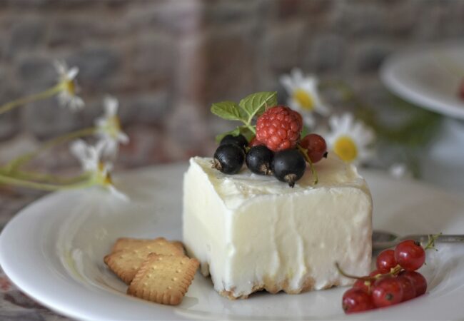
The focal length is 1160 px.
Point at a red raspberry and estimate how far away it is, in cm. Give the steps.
Pixel: (279, 128)
Endpoints: (256, 137), (302, 119)
Size in pixels = √((302 - 256)² + (137 - 119)²) = 49 px
Actual size ≈ 1.9 cm
Distance from the camera = focal length · actual size / size in pixels = 1160 · 1.9 / 49 = 45.0 cm
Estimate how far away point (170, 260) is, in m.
0.452
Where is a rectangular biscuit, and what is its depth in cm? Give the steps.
Pixel: (138, 256)
Endpoints: (109, 267), (175, 245)
Size in pixels = √((175 - 109)² + (267 - 245)²) = 70 px
Actual size ≈ 2.8 cm
Distance from the camera = focal length · actual size / size in pixels = 1160 · 2.8 / 70 = 46.4 cm
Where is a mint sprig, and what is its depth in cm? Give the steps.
Pixel: (244, 111)
Endpoints: (216, 136), (276, 96)
Size in pixels = √((276 - 216)² + (136 - 96)²) = 72 px
Actual size ≈ 2.9 cm
Distance from the camera = focal length · actual size / size in pixels = 1160 · 2.9 / 72 = 46.7 cm
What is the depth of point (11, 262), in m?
0.440
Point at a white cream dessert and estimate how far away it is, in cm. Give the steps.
Pixel: (277, 227)
Endpoints: (184, 225), (371, 230)
Size in pixels = √((371 - 184)² + (230 - 225)²) = 187 px
Actual size ≈ 7.2 cm
Distance from the camera = focal length · actual size / size in pixels = 1160 · 7.2 / 187 = 44.7 cm
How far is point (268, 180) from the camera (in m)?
0.447
